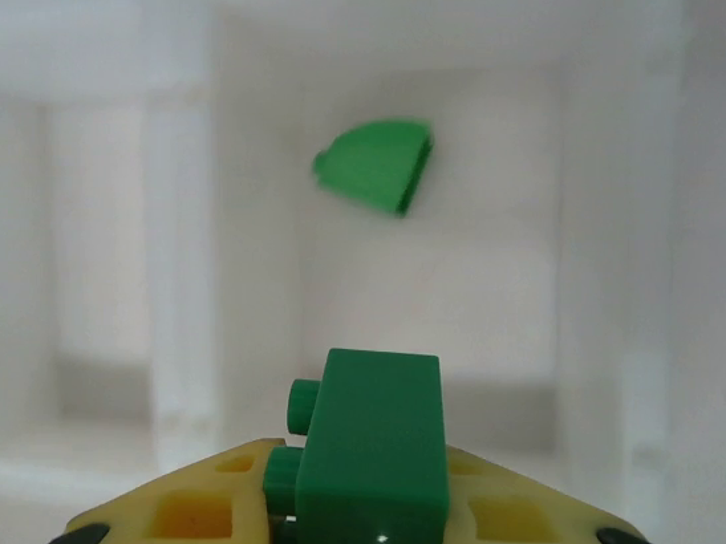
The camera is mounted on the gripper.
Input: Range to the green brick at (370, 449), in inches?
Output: 2.6 in
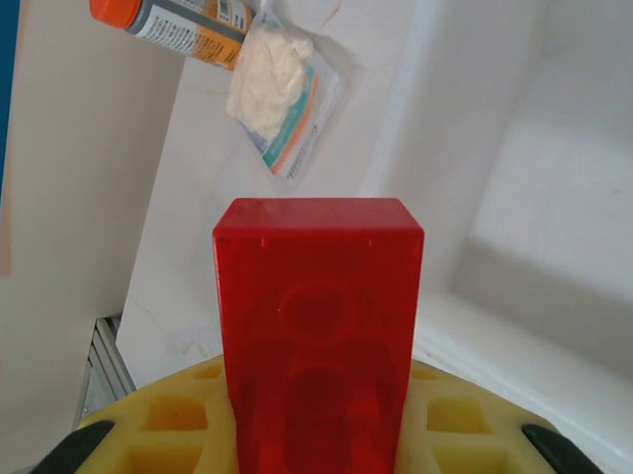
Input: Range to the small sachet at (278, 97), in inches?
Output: 11.3 in
